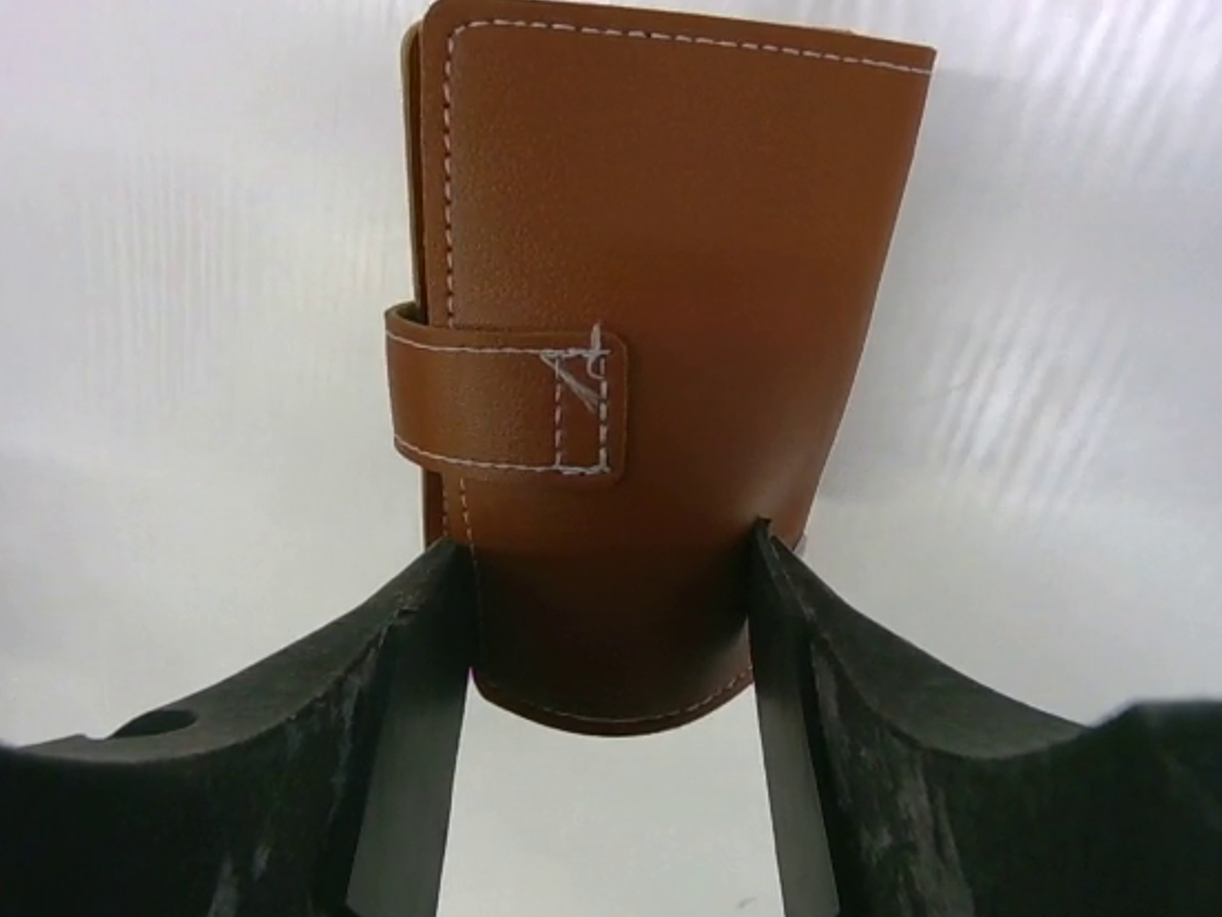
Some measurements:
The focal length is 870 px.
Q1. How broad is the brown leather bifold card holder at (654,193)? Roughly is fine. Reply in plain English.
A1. In reality, the brown leather bifold card holder at (654,193) is 0.07 m wide.

